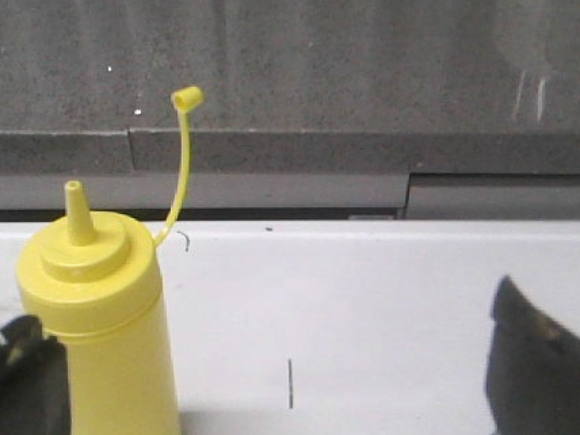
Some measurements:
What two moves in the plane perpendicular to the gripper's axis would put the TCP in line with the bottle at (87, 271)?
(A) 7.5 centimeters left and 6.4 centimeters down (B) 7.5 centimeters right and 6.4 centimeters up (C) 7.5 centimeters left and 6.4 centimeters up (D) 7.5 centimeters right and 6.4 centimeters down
(A) 7.5 centimeters left and 6.4 centimeters down
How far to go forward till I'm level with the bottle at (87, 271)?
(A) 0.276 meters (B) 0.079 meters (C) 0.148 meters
(C) 0.148 meters
